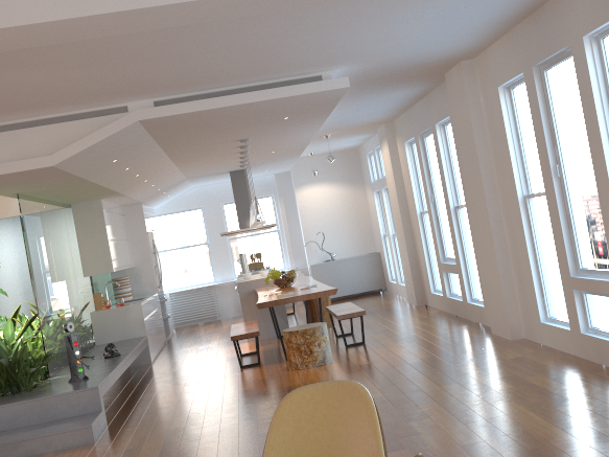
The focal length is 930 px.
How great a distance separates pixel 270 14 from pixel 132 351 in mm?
6120

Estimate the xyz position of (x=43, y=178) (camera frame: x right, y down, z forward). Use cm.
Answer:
(-236, -46, 856)

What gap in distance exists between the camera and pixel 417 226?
13.0m

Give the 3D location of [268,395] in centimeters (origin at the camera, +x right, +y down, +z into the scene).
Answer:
(-31, 148, 828)

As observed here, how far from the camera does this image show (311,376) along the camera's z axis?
8.87 metres

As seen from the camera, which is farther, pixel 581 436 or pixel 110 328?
pixel 110 328

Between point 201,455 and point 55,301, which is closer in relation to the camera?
point 201,455

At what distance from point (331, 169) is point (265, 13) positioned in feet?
39.8

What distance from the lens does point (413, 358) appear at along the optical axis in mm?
8823

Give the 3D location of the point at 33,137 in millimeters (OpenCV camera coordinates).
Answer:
(-2242, -758, 7846)

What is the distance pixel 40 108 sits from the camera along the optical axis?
24.5 feet

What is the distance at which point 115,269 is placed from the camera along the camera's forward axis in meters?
12.9

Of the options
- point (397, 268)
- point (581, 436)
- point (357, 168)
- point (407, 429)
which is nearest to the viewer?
point (581, 436)

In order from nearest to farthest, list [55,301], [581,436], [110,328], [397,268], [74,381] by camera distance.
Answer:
[581,436] → [74,381] → [55,301] → [110,328] → [397,268]

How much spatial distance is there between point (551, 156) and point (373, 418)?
13.1ft

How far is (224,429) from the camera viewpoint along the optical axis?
7.18 metres

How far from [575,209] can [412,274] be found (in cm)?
651

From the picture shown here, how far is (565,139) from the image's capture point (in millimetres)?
6946

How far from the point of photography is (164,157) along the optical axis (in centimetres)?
1097

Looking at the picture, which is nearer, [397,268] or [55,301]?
[55,301]

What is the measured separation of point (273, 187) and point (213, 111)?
32.2 feet

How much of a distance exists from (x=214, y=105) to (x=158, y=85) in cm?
64

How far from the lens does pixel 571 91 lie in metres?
6.65
